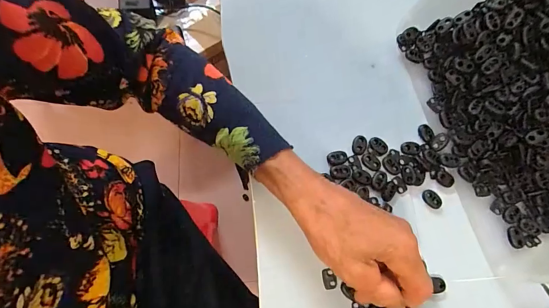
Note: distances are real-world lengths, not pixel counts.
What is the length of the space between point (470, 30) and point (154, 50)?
1.096 ft

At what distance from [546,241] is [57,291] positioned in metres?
0.464

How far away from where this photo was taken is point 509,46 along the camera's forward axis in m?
0.343

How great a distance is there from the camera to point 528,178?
0.339 metres

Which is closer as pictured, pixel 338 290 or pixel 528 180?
pixel 338 290

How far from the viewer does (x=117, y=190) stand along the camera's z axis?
0.380 m

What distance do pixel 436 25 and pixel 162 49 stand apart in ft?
1.005

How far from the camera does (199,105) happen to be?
284 millimetres

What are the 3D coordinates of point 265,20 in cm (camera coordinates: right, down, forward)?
(-1.3, -19.8, 47.4)

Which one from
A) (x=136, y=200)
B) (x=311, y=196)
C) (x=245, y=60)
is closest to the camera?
(x=311, y=196)

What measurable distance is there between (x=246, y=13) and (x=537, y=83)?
1.187 feet

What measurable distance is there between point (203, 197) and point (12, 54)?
82.9 cm

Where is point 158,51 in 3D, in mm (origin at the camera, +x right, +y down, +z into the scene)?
(-104, -91, 285)

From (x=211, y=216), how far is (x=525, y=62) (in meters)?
0.819

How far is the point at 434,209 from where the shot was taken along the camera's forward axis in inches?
13.36

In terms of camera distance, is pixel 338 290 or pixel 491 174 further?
pixel 491 174

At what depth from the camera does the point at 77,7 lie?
0.237 m

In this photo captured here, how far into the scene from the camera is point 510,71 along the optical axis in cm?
34.2

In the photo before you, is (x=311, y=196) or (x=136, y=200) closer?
(x=311, y=196)

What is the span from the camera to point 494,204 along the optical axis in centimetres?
33.8

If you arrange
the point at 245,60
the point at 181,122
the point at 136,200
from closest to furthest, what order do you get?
the point at 181,122 → the point at 136,200 → the point at 245,60

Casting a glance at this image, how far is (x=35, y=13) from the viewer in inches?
8.27

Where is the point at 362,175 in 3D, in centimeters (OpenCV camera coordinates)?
(9.3, 2.3, 34.0)
